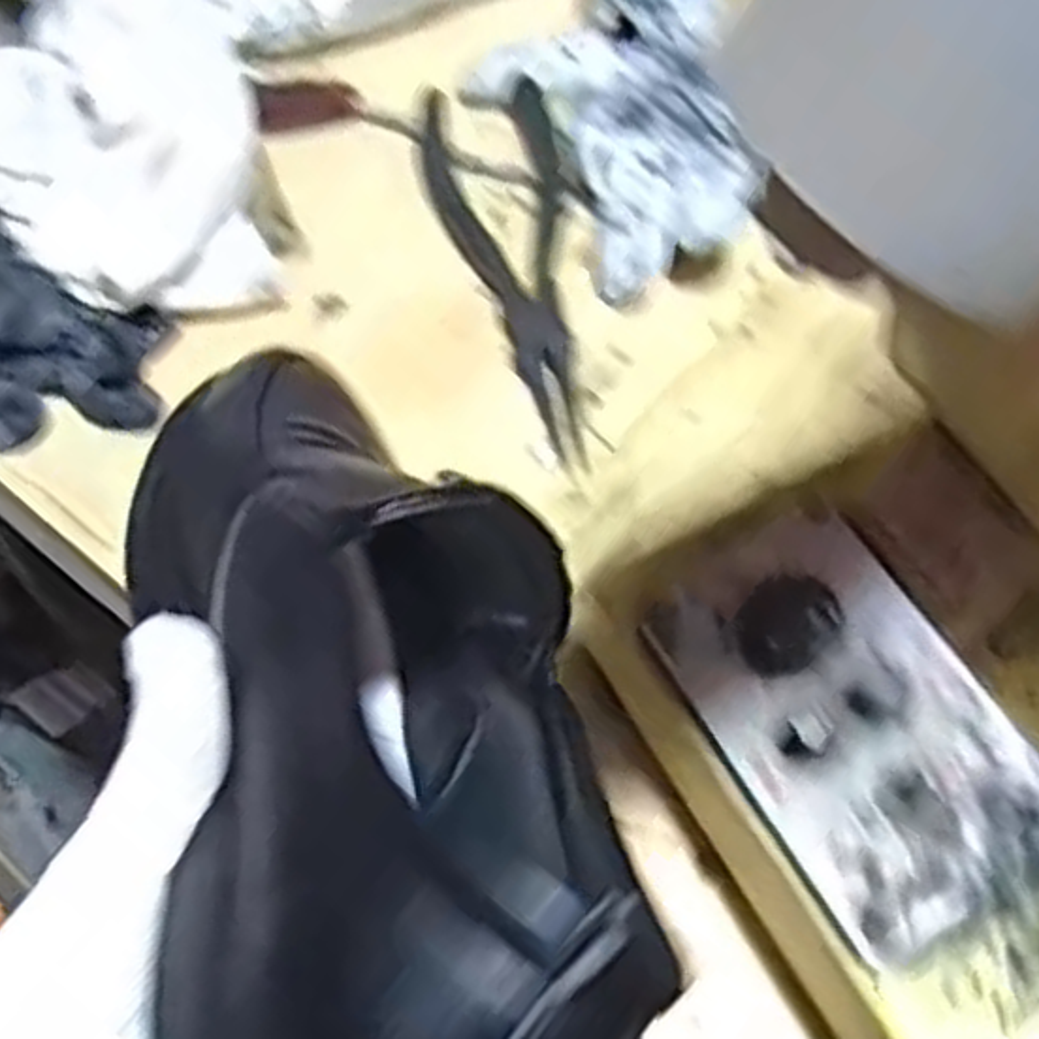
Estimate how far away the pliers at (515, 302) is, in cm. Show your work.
Edge pixels: (433, 90), (582, 459)
Physical size across the view: about 15.9 cm
Apparent size = sqrt((582 - 433)^2 + (459 - 90)^2) = 398 px
Focal length: about 1360 px
Distance from the camera = focal length * physical size / apparent size = 1360 * 15.9 / 398 = 54.3 cm
